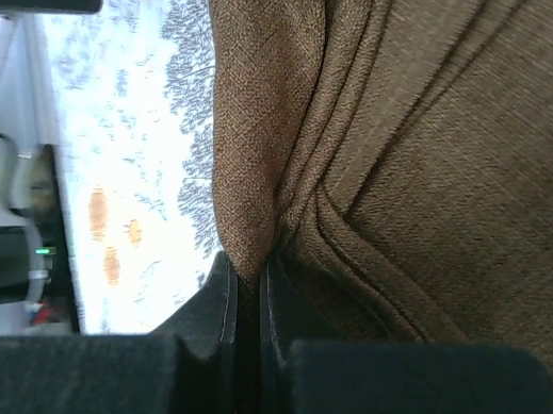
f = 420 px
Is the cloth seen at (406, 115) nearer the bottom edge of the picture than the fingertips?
No.
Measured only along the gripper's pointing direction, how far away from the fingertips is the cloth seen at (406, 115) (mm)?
12 millimetres.
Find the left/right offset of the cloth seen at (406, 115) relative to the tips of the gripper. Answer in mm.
43 millimetres right.
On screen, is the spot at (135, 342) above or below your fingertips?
Below.
